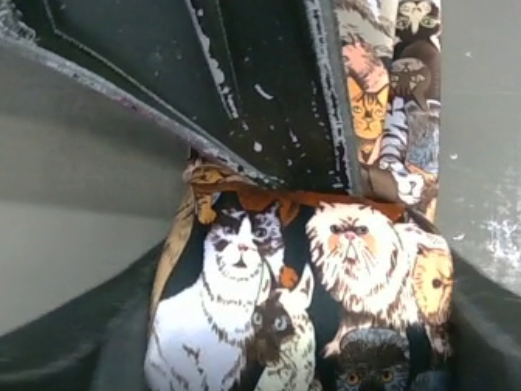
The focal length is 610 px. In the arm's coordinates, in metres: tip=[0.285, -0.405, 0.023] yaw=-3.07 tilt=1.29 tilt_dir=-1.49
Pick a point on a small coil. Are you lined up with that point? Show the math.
Small coil: at (298, 327)
Spot straight below the gripper: (301, 243)
Offset right in the picture ~ 0.001 m
Offset up in the picture ~ -0.026 m
Picture right, in the arm's axes = (cos(yaw), sin(yaw)) = (cos(-3.07), sin(-3.07)) = (-0.997, -0.072)
Picture up, in the arm's axes = (-sin(yaw), cos(yaw)) = (0.072, -0.997)
Move = offset right * picture right + offset up * picture up = 0.001 * (-0.997, -0.072) + (-0.026) * (0.072, -0.997) = (-0.003, 0.026) m
New position = tip + move = (0.285, -0.405) + (-0.003, 0.026) = (0.282, -0.379) m
Length of the move = sqrt((-0.003)**2 + 0.026**2) = 0.026 m
Lined up (within 0.02 m)? 0.026 >= 0.02, so no
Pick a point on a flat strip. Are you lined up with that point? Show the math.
Flat strip: at (391, 25)
Spot straight below the gripper: (301, 243)
Offset right in the picture ~ 0.021 m
Offset up in the picture ~ 0.038 m
Picture right, in the arm's axes = (cos(yaw), sin(yaw)) = (cos(-3.07), sin(-3.07)) = (-0.997, -0.072)
Picture up, in the arm's axes = (-sin(yaw), cos(yaw)) = (0.072, -0.997)
Move = offset right * picture right + offset up * picture up = 0.021 * (-0.997, -0.072) + 0.038 * (0.072, -0.997) = (-0.018, -0.039) m
New position = tip + move = (0.285, -0.405) + (-0.018, -0.039) = (0.267, -0.444) m
Length of the move = sqrt((-0.018)**2 + (-0.039)**2) = 0.043 m
Lined up (within 0.02 m)? 0.043 >= 0.02, so no
